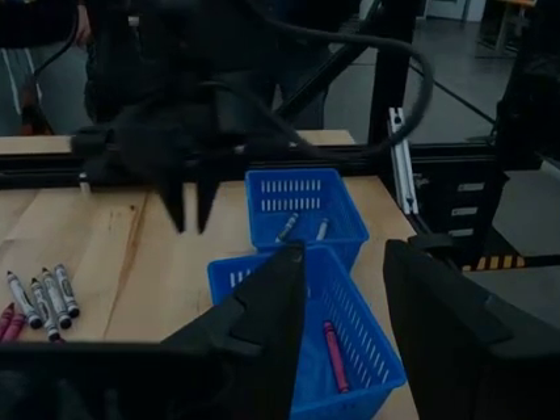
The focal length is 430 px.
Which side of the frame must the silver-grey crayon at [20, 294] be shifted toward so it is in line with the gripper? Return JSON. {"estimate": "right"}
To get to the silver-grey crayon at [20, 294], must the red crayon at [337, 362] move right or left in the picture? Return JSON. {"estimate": "left"}
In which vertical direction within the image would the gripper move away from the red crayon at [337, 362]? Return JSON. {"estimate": "up"}
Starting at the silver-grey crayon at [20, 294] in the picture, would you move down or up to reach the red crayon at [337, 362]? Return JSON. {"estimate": "down"}
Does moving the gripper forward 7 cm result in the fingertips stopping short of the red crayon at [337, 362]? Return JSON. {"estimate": true}
